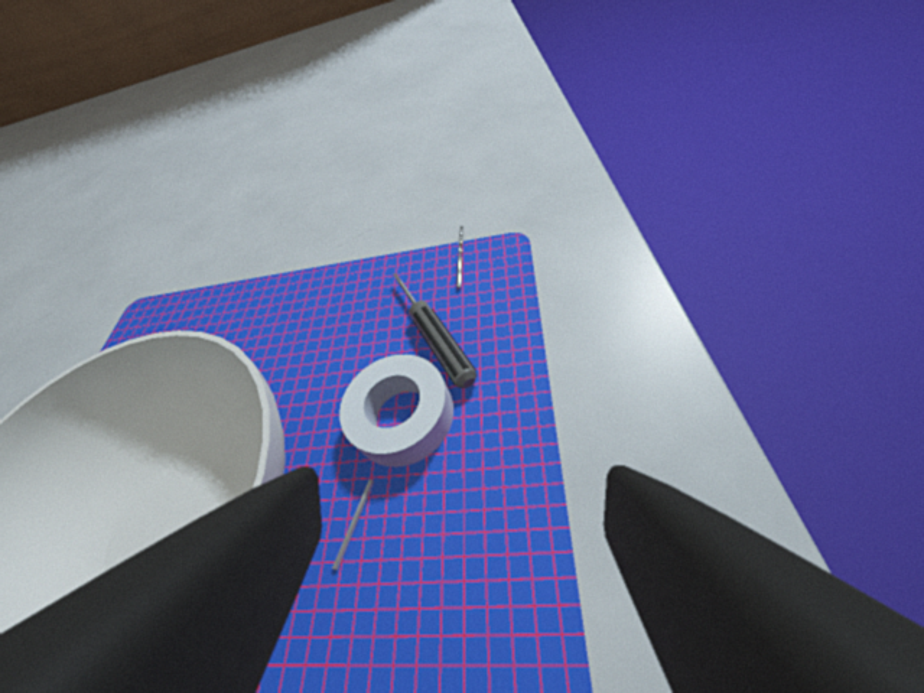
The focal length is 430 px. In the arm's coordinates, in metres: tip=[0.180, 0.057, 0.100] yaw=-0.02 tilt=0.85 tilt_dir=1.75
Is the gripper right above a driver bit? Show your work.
Driver bit: pixel (352, 526)
Going straight down, the gripper lands at: (521, 579)
Gap right in the picture ≈ -0.081 m
Gap up in the picture ≈ 0.025 m
Picture right, in the arm's axes = (cos(yaw), sin(yaw)) = (cos(-0.02), sin(-0.02)) = (1.000, -0.020)
Picture up, in the arm's axes = (-sin(yaw), cos(yaw)) = (0.020, 1.000)
Move = gap right * picture right + gap up * picture up = -0.081 * (1.000, -0.020) + 0.025 * (0.020, 1.000) = (-0.081, 0.027) m
New position = tip + move = (0.180, 0.057) + (-0.081, 0.027) = (0.099, 0.084) m
Length of the move = sqrt((-0.081)^2 + 0.027^2) = 0.085 m
Lined up (within 0.02 m)? 0.085 >= 0.02, so no
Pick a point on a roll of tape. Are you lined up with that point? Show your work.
Roll of tape: pixel (386, 386)
Going straight down, the gripper lands at: (521, 579)
Gap right in the picture ≈ -0.068 m
Gap up in the picture ≈ 0.099 m
Picture right, in the arm's axes = (cos(yaw), sin(yaw)) = (cos(-0.02), sin(-0.02)) = (1.000, -0.020)
Picture up, in the arm's axes = (-sin(yaw), cos(yaw)) = (0.020, 1.000)
Move = gap right * picture right + gap up * picture up = -0.068 * (1.000, -0.020) + 0.099 * (0.020, 1.000) = (-0.066, 0.100) m
New position = tip + move = (0.180, 0.057) + (-0.066, 0.100) = (0.114, 0.157) m
Length of the move = sqrt((-0.066)^2 + 0.100^2) = 0.120 m
Lined up (within 0.02 m)? 0.120 >= 0.02, so no
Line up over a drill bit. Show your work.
Drill bit: pixel (459, 260)
Going straight down, the gripper lands at: (521, 579)
Gap right in the picture ≈ -0.026 m
Gap up in the picture ≈ 0.201 m
Picture right, in the arm's axes = (cos(yaw), sin(yaw)) = (cos(-0.02), sin(-0.02)) = (1.000, -0.020)
Picture up, in the arm's axes = (-sin(yaw), cos(yaw)) = (0.020, 1.000)
Move = gap right * picture right + gap up * picture up = -0.026 * (1.000, -0.020) + 0.201 * (0.020, 1.000) = (-0.022, 0.202) m
New position = tip + move = (0.180, 0.057) + (-0.022, 0.202) = (0.158, 0.259) m
Length of the move = sqrt((-0.022)^2 + 0.202^2) = 0.203 m
Lined up before the move (within 0.02 m)? 0.203 >= 0.02, so no
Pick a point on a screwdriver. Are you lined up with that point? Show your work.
Screwdriver: pixel (441, 341)
Going straight down, the gripper lands at: (521, 579)
Gap right in the picture ≈ -0.035 m
Gap up in the picture ≈ 0.123 m
Picture right, in the arm's axes = (cos(yaw), sin(yaw)) = (cos(-0.02), sin(-0.02)) = (1.000, -0.020)
Picture up, in the arm's axes = (-sin(yaw), cos(yaw)) = (0.020, 1.000)
Move = gap right * picture right + gap up * picture up = -0.035 * (1.000, -0.020) + 0.123 * (0.020, 1.000) = (-0.033, 0.124) m
New position = tip + move = (0.180, 0.057) + (-0.033, 0.124) = (0.147, 0.181) m
Length of the move = sqrt((-0.033)^2 + 0.124^2) = 0.128 m
Lined up (within 0.02 m)? 0.128 >= 0.02, so no
